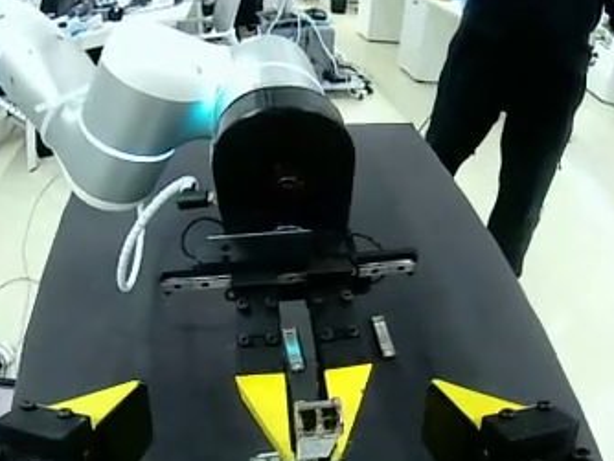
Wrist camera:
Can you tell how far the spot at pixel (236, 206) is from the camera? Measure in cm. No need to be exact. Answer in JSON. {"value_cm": 18}
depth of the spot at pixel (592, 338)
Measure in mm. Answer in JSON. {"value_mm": 1263}
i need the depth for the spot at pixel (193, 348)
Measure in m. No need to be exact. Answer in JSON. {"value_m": 0.41}
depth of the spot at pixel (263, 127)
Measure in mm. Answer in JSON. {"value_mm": 159}
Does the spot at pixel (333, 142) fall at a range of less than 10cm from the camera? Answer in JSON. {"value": false}
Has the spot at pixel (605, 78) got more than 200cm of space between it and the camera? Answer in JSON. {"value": true}
